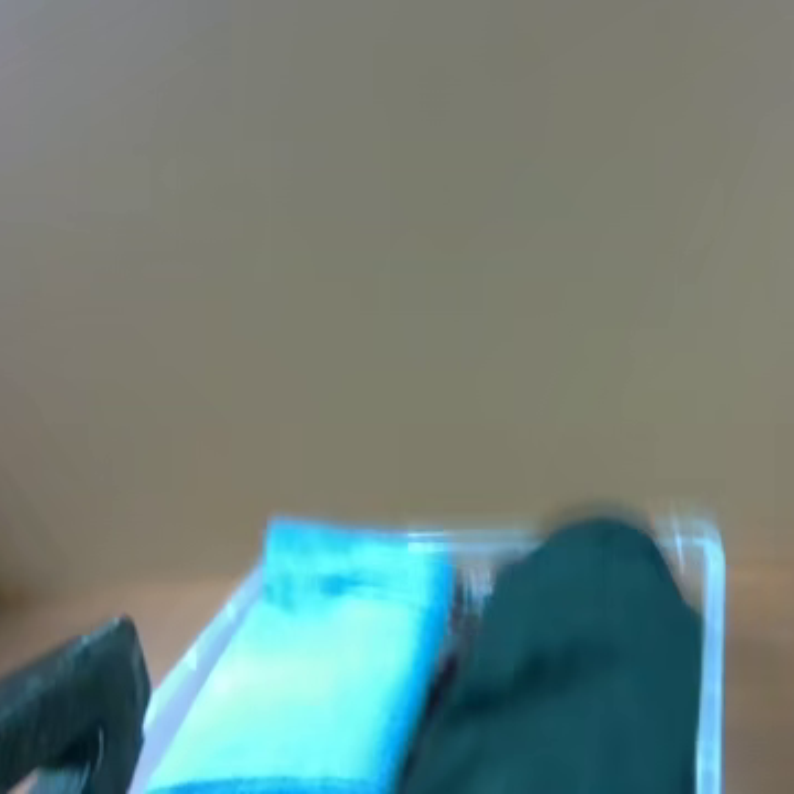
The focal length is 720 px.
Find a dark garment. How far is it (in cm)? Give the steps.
Location: (565, 713)
Endpoints: (462, 656), (700, 656)
Size in the image = 700 - 462 = 238 px
Actual size ≈ 13.8 cm
Depth = focal length · actual size / size in the image = 720 · 13.8 / 238 = 41.7 cm
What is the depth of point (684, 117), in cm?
50.0
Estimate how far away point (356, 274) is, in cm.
62.0
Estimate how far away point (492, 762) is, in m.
0.374
